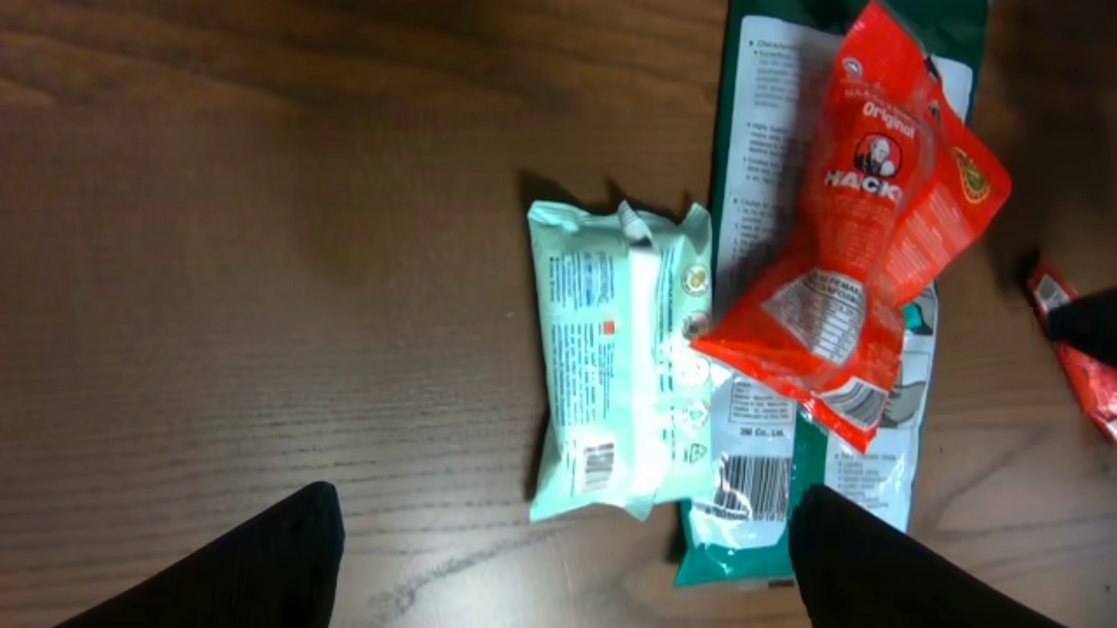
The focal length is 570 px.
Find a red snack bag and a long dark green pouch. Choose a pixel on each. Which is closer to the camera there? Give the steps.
Red snack bag: pixel (904, 182), depth ≈ 21.2 cm
Long dark green pouch: pixel (777, 456), depth ≈ 26.4 cm
Compare the depths: 21.2 < 26.4
Closer: red snack bag
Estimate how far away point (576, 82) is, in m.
0.235
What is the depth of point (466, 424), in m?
0.238
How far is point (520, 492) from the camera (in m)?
0.248
